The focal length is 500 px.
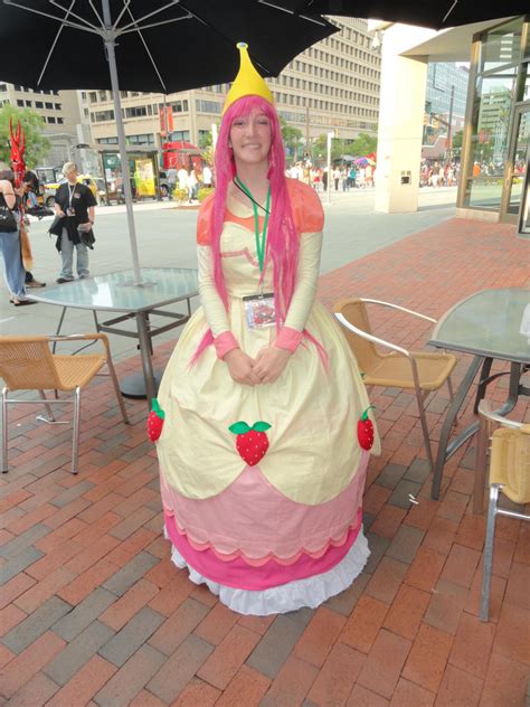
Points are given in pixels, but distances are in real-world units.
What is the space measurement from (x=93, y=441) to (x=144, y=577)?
4.38ft

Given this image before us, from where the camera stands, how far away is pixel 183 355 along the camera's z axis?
2.10 metres

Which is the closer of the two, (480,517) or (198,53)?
(480,517)

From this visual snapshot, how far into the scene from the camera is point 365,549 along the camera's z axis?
2250 mm

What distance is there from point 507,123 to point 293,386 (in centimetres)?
1376

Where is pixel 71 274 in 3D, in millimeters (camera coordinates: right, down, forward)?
(-3009, -1223, 7785)

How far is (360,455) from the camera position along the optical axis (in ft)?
6.69

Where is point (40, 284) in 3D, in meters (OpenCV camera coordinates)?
(-3.48, -1.07, 7.79)

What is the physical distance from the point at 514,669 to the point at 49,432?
117 inches

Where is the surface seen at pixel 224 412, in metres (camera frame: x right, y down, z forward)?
(-0.15, 0.22, 1.87)

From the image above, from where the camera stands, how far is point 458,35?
13039 mm

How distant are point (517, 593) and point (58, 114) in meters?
82.0

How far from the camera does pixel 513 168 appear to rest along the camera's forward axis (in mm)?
12383

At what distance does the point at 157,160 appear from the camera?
83.8 feet

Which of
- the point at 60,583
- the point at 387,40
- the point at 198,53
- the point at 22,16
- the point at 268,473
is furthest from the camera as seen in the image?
the point at 387,40

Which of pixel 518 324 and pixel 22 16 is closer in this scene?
pixel 518 324

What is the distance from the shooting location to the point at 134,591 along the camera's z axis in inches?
83.9

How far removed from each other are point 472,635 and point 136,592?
1.34m

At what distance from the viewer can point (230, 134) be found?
1.91 metres

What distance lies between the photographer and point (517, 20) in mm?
11352

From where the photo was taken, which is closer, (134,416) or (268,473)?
(268,473)

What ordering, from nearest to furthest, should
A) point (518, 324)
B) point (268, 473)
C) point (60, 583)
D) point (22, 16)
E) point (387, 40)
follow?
1. point (268, 473)
2. point (60, 583)
3. point (518, 324)
4. point (22, 16)
5. point (387, 40)

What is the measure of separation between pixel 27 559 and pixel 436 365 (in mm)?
2460
